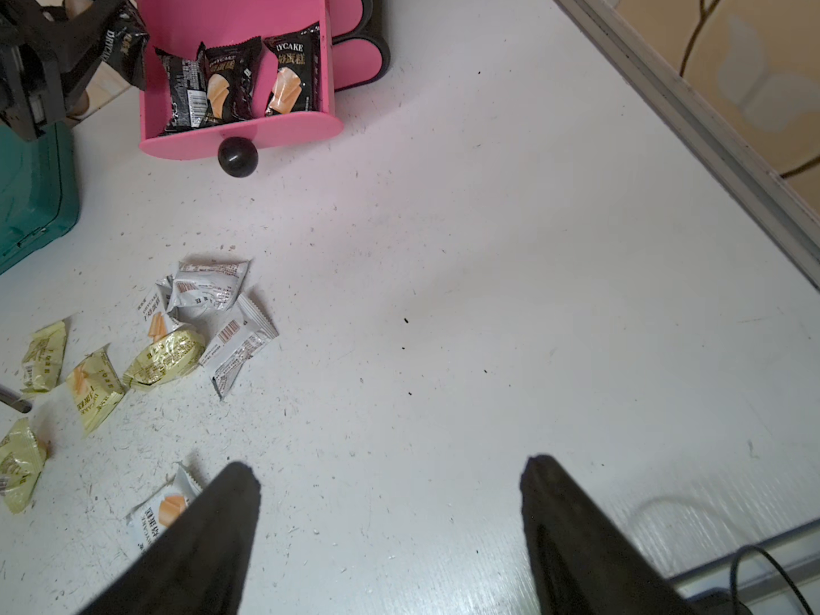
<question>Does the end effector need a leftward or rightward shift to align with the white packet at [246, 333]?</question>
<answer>left</answer>
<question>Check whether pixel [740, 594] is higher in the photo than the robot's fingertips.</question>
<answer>no</answer>
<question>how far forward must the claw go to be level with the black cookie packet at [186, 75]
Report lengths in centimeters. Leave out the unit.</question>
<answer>28.1</answer>
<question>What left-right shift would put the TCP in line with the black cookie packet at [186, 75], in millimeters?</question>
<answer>left by 162</answer>
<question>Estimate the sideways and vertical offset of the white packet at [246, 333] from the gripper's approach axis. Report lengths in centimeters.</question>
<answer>left by 13.3 and down by 13.1</answer>
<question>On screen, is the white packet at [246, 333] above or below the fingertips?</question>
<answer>above</answer>
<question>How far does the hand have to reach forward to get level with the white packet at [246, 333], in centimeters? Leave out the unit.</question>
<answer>24.2</answer>
